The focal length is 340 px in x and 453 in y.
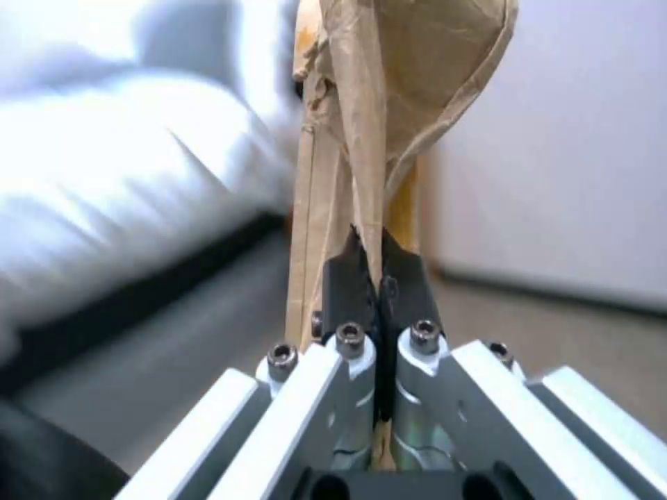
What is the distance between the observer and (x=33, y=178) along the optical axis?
0.577 meters

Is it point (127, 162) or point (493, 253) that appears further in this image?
point (493, 253)

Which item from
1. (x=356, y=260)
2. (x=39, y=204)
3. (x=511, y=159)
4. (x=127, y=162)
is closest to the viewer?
(x=356, y=260)

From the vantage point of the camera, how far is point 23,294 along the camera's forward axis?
57.0 centimetres

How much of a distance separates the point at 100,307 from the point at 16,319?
5.55 inches

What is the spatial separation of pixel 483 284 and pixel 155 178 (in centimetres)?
104.3

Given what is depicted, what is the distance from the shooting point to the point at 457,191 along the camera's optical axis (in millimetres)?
1154

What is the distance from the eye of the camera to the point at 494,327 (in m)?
1.012

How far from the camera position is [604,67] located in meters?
0.869

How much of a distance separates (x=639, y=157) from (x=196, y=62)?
1239 millimetres

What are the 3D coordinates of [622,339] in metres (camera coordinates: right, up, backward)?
(0.777, -0.180, -0.911)

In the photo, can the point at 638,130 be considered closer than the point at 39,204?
No

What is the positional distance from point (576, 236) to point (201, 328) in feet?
3.565

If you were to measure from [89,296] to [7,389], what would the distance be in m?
0.166

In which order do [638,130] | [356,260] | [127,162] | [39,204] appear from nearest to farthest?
[356,260] → [39,204] → [127,162] → [638,130]

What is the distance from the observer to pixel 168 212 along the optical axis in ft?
2.547

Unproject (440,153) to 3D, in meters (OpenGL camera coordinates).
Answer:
(0.357, 0.248, -1.147)

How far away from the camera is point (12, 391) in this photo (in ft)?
1.992

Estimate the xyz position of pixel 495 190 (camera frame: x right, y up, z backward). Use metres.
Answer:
(0.515, 0.145, -1.091)

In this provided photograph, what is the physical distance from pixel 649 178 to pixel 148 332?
1291 millimetres

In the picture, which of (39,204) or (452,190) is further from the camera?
(452,190)

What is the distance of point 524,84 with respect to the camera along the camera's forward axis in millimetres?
971

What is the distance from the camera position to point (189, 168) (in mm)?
802
